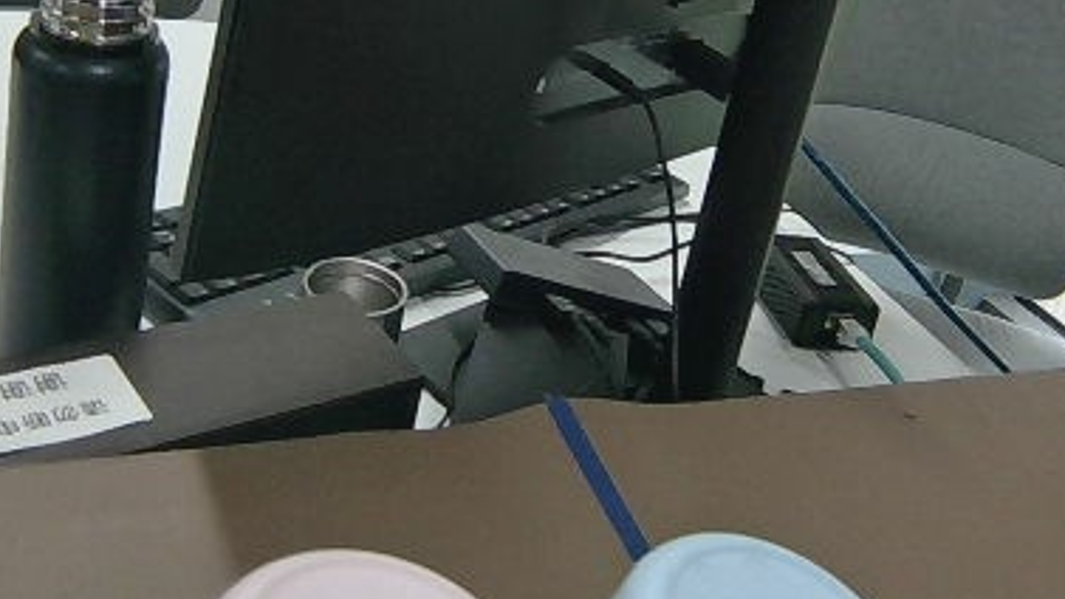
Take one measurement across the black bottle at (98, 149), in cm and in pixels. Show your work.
Actual size: about 6.7 cm
Edge pixels: (6, 142), (155, 154)
Apparent size = sqrt((155 - 6)^2 + (154 - 142)^2) = 149 px
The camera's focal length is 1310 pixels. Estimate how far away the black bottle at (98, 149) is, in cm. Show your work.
Depth = focal length * actual size / apparent size = 1310 * 6.7 / 149 = 58.9 cm
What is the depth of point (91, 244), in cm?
62.0
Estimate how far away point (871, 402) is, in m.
0.616
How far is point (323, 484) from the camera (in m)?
0.484
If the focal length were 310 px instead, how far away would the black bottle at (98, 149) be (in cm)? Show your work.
Depth = focal length * actual size / apparent size = 310 * 6.7 / 149 = 13.9 cm
